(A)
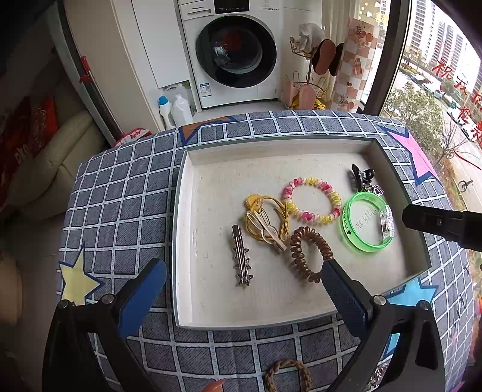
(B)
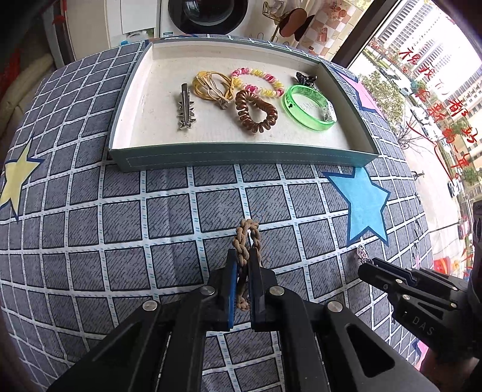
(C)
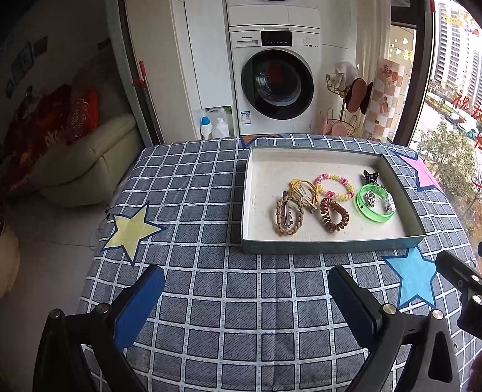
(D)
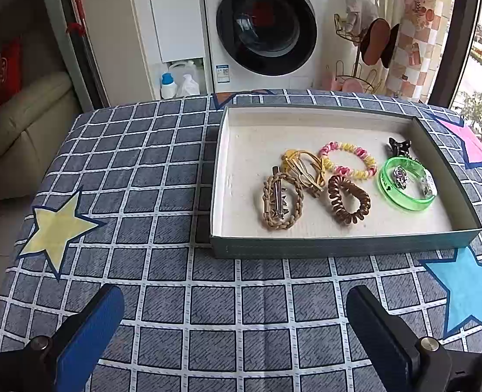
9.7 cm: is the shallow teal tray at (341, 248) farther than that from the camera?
Yes.
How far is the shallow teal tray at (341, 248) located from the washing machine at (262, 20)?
120.1 cm.
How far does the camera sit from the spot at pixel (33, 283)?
21.8 cm.
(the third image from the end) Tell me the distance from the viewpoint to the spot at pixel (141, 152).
11.9 cm.
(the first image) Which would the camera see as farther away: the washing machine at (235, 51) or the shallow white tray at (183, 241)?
The washing machine.
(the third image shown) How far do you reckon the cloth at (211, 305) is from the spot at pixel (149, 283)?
15.4 cm.
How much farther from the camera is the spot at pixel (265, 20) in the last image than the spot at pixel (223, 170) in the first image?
80.2 cm.
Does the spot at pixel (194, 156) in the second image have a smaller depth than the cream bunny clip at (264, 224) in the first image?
Yes.
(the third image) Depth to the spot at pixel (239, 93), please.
126.5 cm.
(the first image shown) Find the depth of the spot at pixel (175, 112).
102.4 cm.
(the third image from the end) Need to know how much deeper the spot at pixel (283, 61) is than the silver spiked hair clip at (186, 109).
7.6 cm.
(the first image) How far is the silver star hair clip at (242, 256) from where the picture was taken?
18.4 cm.
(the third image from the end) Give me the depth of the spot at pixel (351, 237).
17.8 cm.
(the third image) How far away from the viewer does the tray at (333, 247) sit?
22.8 cm.
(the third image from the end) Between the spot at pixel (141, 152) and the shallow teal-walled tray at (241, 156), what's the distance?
8.3 cm.
